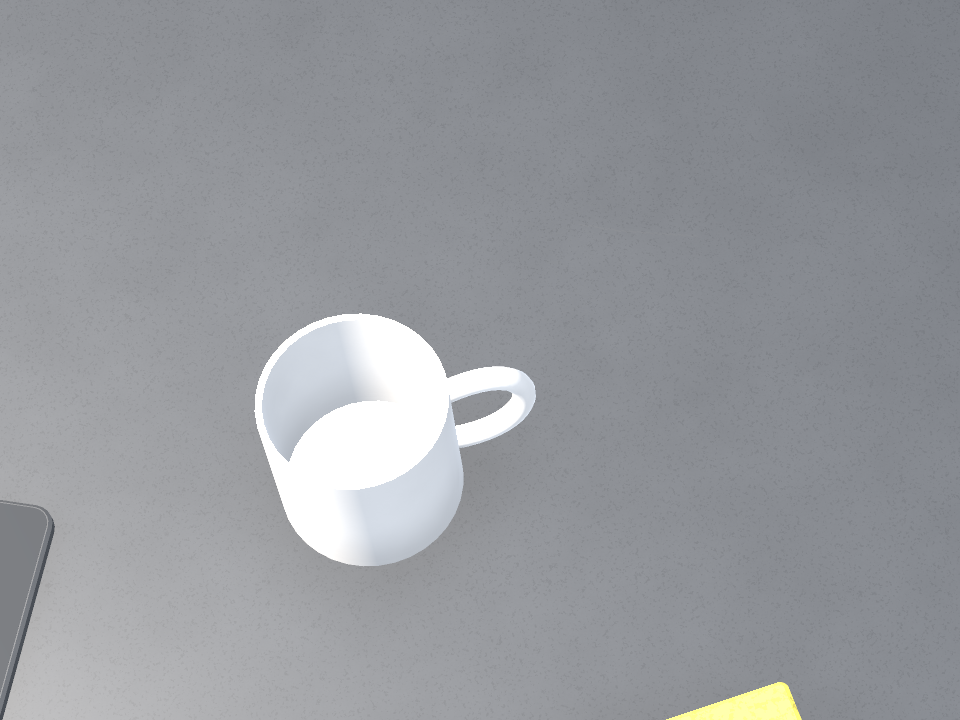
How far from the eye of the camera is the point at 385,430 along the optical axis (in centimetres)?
119.8

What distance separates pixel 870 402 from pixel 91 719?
36.5 cm

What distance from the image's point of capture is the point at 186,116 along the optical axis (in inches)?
50.49

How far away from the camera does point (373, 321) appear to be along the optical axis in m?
1.134

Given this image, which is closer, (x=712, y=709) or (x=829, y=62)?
(x=712, y=709)

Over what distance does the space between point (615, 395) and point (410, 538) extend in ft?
0.383

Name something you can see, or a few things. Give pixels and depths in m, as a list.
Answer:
- mug (367, 429): 1.199 m

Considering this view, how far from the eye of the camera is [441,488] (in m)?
1.145

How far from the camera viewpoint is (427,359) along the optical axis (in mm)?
1132

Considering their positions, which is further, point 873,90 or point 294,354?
point 873,90

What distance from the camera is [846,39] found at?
127.7 cm

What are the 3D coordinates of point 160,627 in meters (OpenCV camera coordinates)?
(-0.138, 0.115, 1.168)

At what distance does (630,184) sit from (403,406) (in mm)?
152

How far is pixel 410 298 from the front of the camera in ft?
4.038

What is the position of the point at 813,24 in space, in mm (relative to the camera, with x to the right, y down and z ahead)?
(158, -159, 1282)

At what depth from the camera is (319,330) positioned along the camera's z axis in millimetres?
1137

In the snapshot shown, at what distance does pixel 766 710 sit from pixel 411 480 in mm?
172
